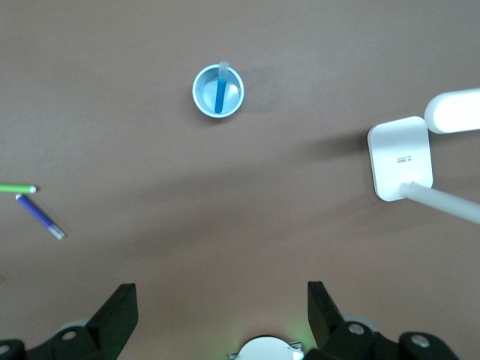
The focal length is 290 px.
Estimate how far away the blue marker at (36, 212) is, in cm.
63.6
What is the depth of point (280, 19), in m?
0.567
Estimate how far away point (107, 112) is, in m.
0.612
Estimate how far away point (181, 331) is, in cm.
71.9
